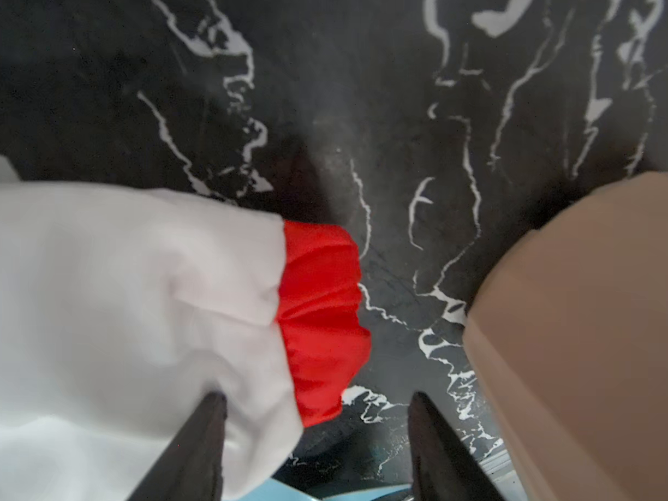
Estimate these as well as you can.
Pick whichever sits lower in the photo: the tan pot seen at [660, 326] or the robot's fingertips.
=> the robot's fingertips
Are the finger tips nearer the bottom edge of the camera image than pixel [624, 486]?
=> no
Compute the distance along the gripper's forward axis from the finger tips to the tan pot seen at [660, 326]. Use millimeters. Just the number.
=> 9
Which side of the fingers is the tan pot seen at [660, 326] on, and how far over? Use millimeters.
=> right: 87
